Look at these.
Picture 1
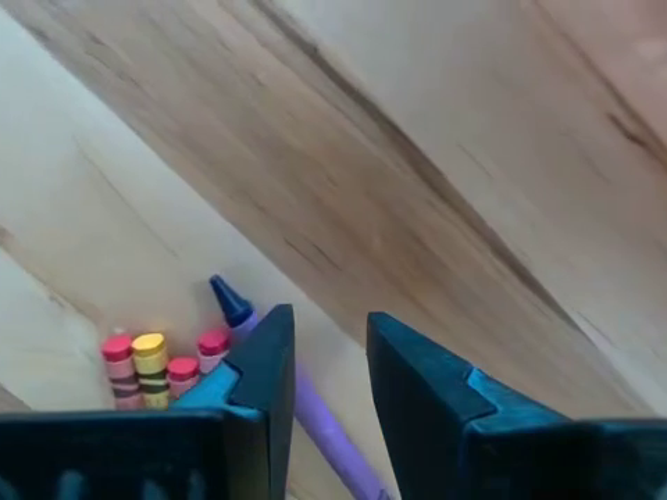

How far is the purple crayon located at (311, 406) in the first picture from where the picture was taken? ~4.9 in.
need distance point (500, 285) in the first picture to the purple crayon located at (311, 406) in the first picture ~2.3 in.
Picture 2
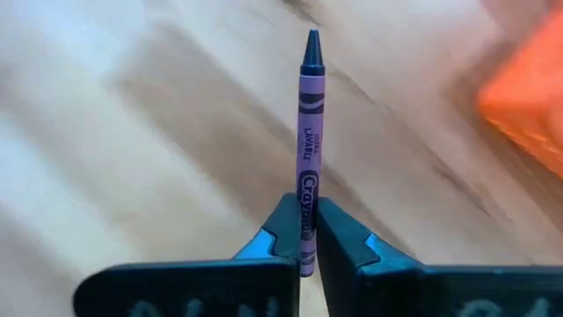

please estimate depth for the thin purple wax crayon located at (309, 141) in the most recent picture ~3.6 in.
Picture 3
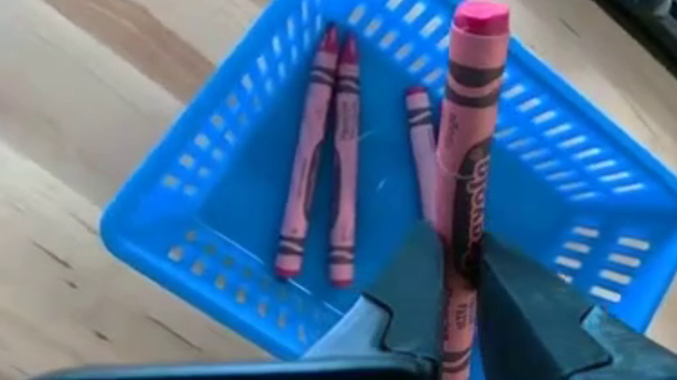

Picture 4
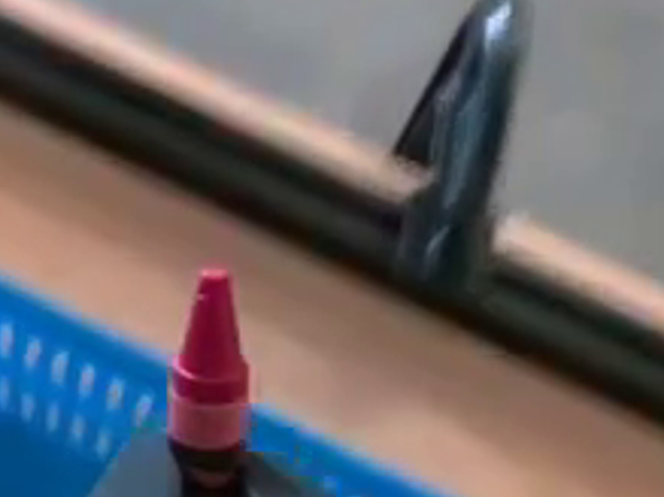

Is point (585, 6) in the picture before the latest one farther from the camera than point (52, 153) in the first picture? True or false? True.
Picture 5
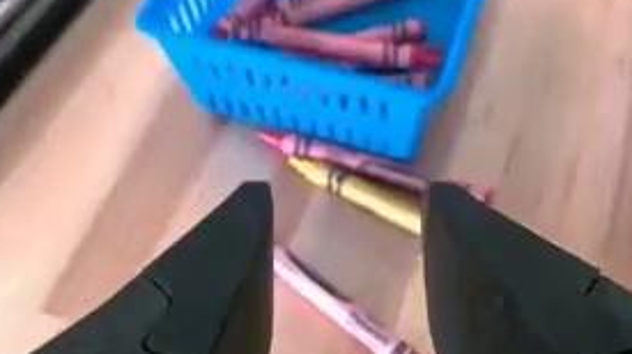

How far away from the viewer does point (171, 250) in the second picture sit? ~5.5 in.
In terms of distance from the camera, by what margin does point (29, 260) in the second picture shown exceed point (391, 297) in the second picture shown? ~3.9 in.
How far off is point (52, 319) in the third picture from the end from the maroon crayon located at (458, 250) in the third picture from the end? ~6.1 in.
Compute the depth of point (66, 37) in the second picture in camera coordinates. ~4.7 in.
